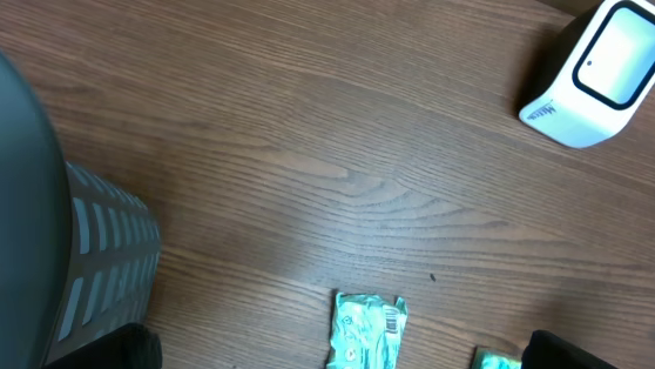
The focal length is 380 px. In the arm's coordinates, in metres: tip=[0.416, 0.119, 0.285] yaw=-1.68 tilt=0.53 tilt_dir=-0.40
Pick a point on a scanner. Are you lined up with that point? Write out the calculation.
Scanner: at (600, 65)
Where the gripper would land: (287, 260)
Gap right in the image ≈ 0.289 m
Gap up in the image ≈ 0.190 m
Image right, in the arm's axes = (cos(yaw), sin(yaw)) = (cos(-1.68), sin(-1.68)) = (-0.109, -0.994)
Image up, in the arm's axes = (-sin(yaw), cos(yaw)) = (0.994, -0.109)
Move = gap right * image right + gap up * image up = 0.289 * (-0.109, -0.994) + 0.190 * (0.994, -0.109) = (0.157, -0.308) m
New position = tip + move = (0.416, 0.119) + (0.157, -0.308) = (0.573, -0.189) m
Distance to move = sqrt(0.157^2 + (-0.308)^2) = 0.346 m
Lined up (within 0.02 m)? 0.346 >= 0.02, so no
